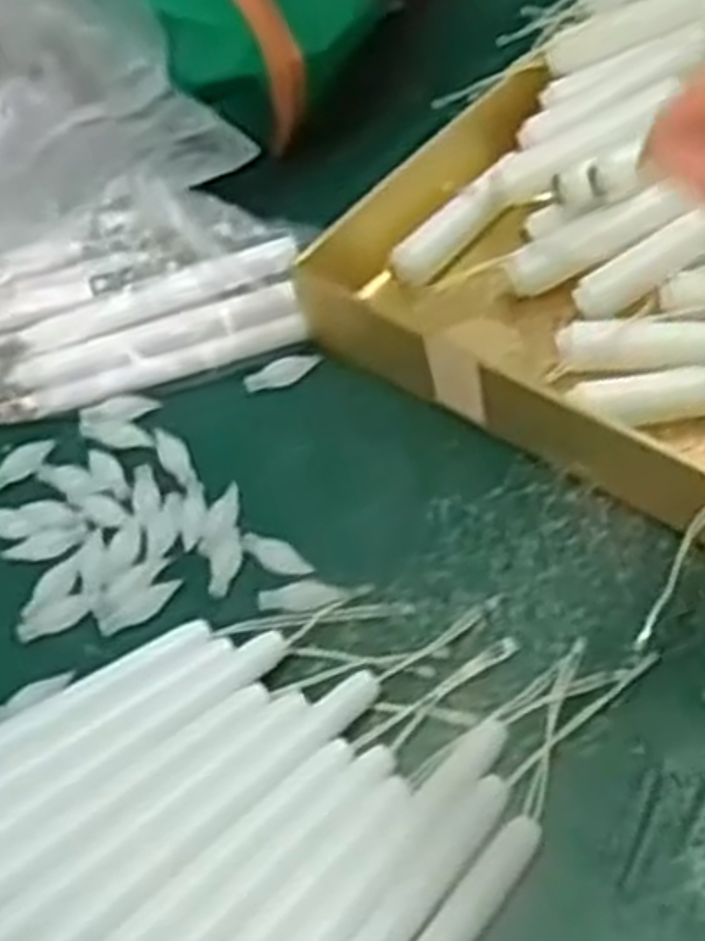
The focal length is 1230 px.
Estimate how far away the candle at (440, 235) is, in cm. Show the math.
Edges: (396, 279), (500, 186)
True size ~ 5.9 cm
Size in the image = sqrt((500 - 396)**2 + (279 - 186)**2) = 140 px
Depth = focal length * true size / size in the image = 1230 * 5.9 / 140 = 51.8 cm
